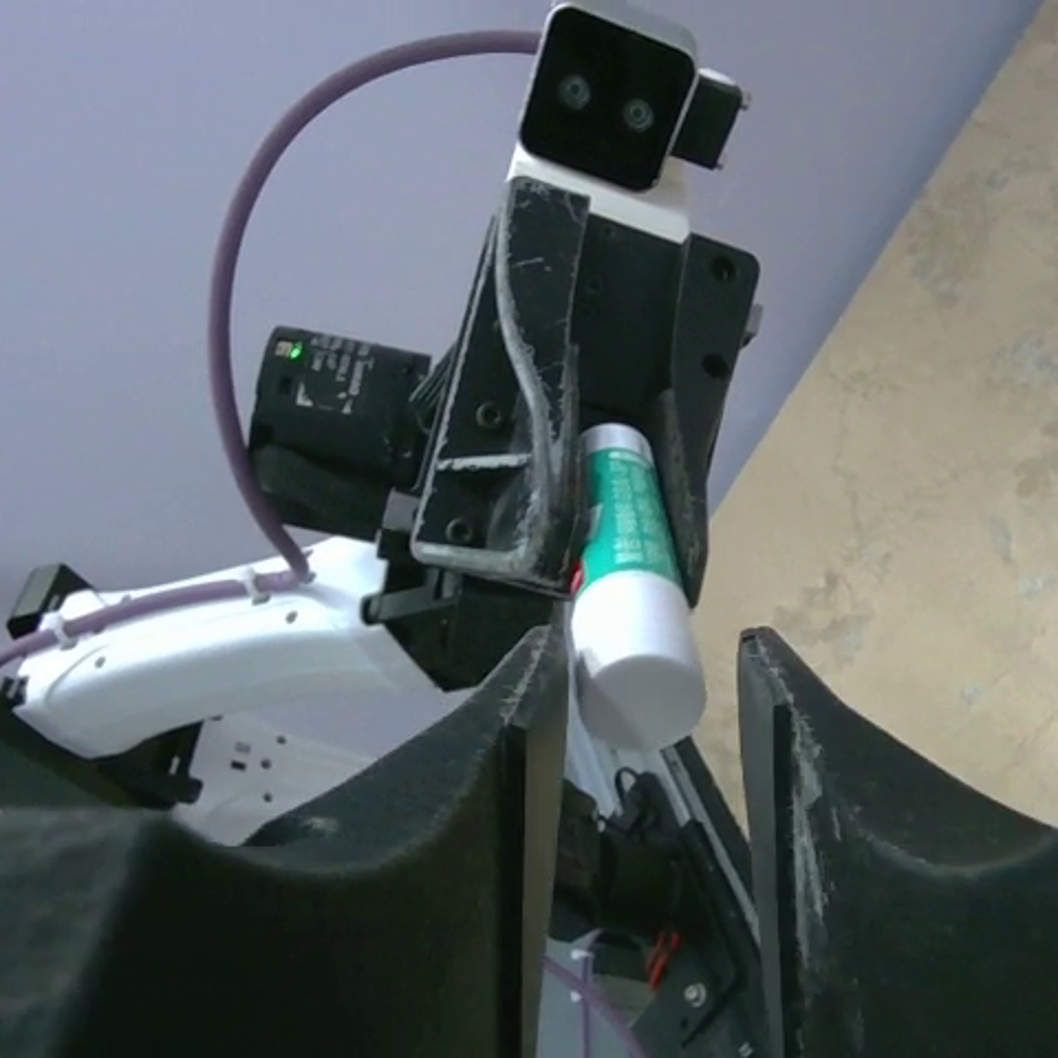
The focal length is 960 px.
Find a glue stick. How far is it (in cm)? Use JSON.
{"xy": [629, 618], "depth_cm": 14.3}
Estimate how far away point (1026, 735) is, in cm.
49.8
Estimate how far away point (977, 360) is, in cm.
63.2
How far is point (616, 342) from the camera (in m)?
0.26
